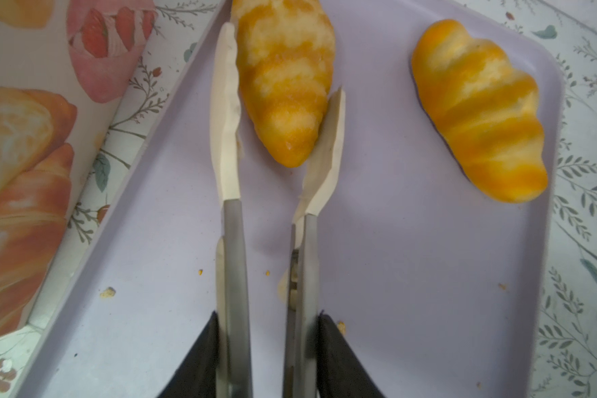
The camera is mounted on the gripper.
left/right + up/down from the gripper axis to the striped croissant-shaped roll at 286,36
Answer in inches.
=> In the end effector's frame, pointing the fingers straight at the striped croissant-shaped roll at 286,36 calls for a shift of 0.4 in right and 4.2 in up.
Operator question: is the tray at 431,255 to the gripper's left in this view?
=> no
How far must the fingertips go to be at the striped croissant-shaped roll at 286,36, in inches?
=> The fingertips are 5.3 in from the striped croissant-shaped roll at 286,36.
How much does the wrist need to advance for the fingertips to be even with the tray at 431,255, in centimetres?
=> Still 6.1 cm.
